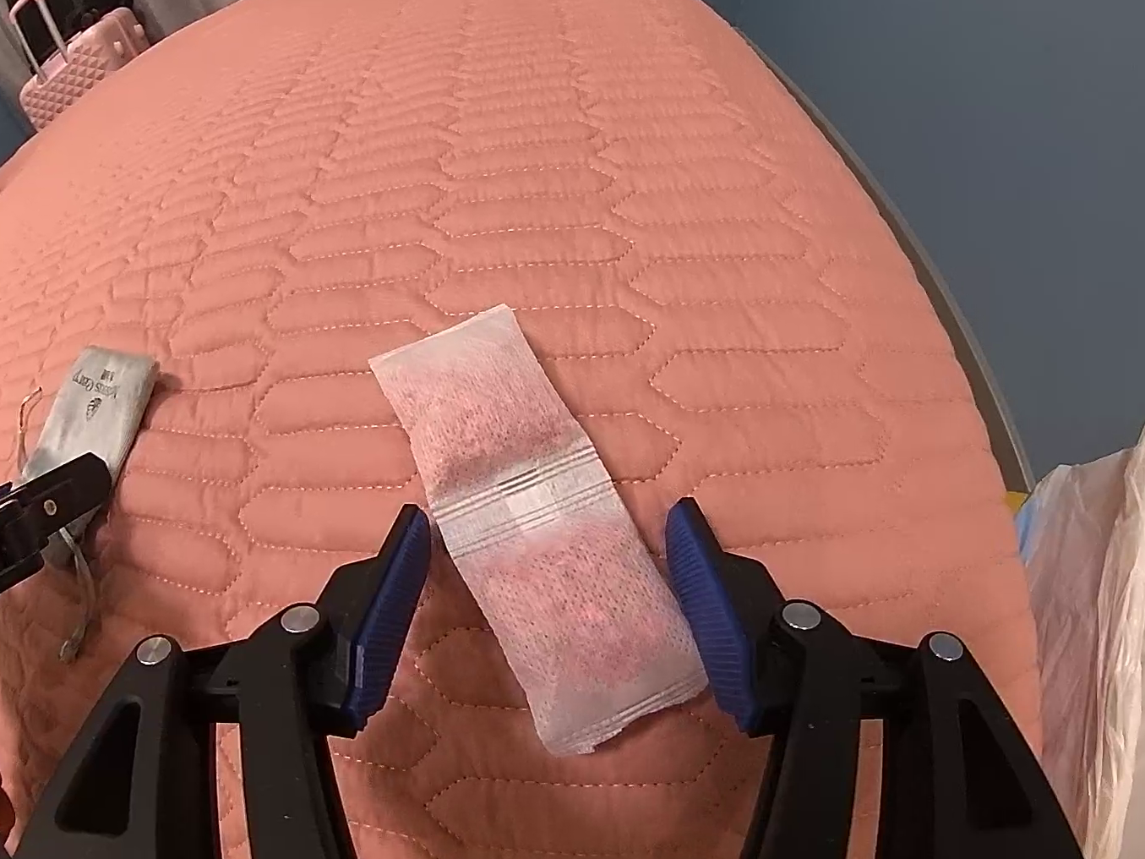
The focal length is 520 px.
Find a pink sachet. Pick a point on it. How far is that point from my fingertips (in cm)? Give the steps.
Where the fingertips would meet: pixel (547, 533), depth ≈ 12.9 cm
Pink sachet: pixel (536, 507), depth ≈ 11.5 cm
Forward = object depth − fingertip depth = 11.5 − 12.9 = -1.4 cm
Right of the fingertips ≈ -0.3 cm
Down from the fingertips ≈ -1.0 cm
Total distance = √(forward² + right² + down²) = √((-1.4)² + (-0.3)² + (-1.0)²) = 1.7 cm
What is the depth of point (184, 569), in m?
0.12
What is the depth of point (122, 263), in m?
0.21
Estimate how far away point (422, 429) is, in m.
0.13
